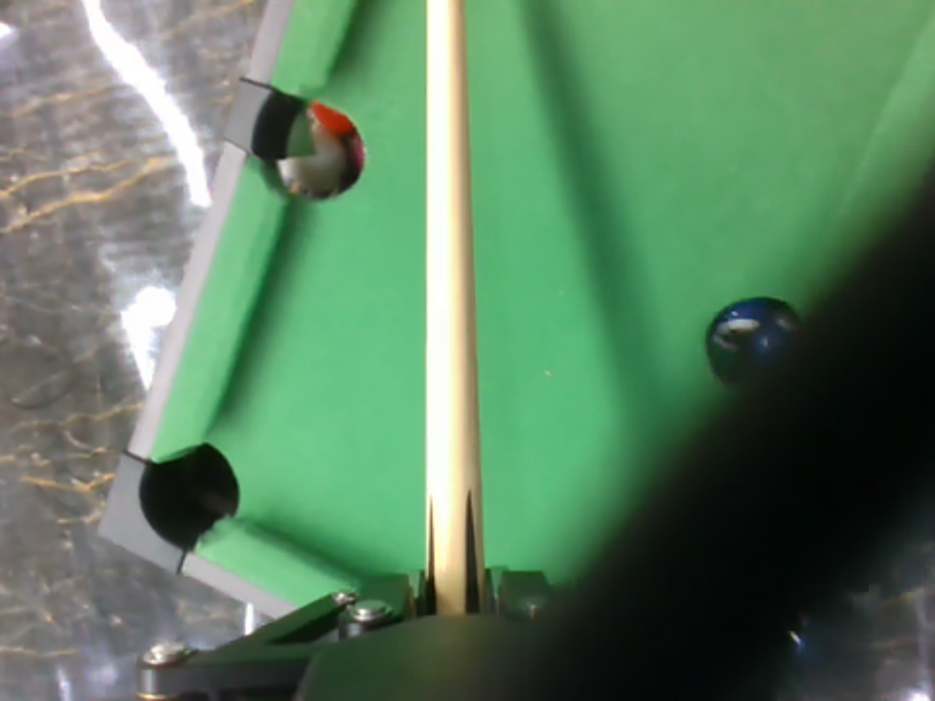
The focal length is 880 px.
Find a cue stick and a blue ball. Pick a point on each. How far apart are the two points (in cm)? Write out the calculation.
Cue stick: at (452, 415), depth: about 17.5 cm
Blue ball: at (750, 330), depth: about 30.6 cm
Gap across the image: about 10.3 cm
Depth gap = 30.6 - 17.5 = 13.1 cm
Straight-line distance = sqrt(gap across the image^2 + depth gap^2) = sqrt(10.3^2 + 13.1^2) = 16.7 cm
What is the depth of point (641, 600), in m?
0.303
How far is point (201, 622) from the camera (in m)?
0.435
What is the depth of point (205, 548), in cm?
34.8
